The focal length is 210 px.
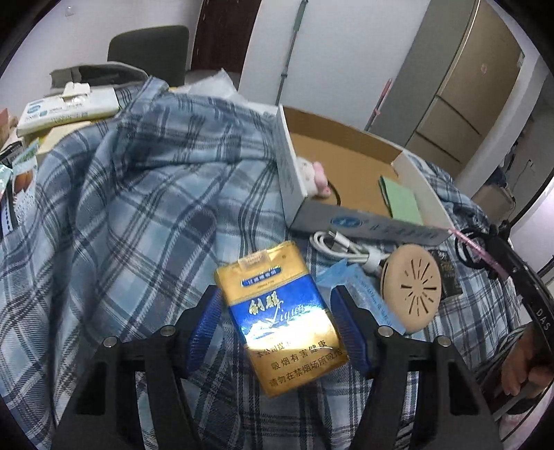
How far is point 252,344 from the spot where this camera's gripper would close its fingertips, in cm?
3.9

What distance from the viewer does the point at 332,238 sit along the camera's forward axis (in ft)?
0.583

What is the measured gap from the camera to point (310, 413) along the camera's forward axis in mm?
100

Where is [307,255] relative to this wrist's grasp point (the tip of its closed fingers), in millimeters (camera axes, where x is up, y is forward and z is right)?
(16, 49, 27)

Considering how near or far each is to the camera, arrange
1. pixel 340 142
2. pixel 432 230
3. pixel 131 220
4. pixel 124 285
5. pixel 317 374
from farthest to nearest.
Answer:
1. pixel 340 142
2. pixel 432 230
3. pixel 131 220
4. pixel 124 285
5. pixel 317 374

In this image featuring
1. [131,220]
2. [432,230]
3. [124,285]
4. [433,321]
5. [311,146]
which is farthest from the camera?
[311,146]

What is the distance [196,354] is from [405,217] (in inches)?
10.96

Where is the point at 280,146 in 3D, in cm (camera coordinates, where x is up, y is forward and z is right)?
(9.2, 21.3, 0.4)

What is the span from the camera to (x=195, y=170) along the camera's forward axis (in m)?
0.184

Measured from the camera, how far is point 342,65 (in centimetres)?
96.3

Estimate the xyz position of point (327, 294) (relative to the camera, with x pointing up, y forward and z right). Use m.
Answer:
(-0.041, 0.138, 0.035)

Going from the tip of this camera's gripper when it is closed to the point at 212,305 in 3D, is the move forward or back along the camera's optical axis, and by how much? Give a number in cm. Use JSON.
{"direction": "back", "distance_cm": 3.3}

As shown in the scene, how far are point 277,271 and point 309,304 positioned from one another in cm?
2.8

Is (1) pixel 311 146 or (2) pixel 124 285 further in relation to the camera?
(1) pixel 311 146

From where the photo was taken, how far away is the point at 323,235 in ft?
0.589

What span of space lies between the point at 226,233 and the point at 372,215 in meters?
0.123

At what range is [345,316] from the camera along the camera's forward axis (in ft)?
0.298

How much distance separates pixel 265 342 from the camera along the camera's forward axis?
105mm

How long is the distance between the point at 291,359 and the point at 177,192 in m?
0.144

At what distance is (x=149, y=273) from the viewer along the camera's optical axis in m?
0.129

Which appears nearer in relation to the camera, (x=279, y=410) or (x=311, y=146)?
(x=279, y=410)

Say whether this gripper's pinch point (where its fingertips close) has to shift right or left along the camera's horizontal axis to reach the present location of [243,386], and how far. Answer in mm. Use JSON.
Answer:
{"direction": "left", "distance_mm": 20}

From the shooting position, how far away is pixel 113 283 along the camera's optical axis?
11.6 cm

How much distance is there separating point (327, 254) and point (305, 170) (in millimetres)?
82

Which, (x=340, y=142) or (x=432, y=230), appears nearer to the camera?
(x=432, y=230)

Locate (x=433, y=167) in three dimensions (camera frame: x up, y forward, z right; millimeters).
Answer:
(189, 463, 446)

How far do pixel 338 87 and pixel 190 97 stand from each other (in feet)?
4.271
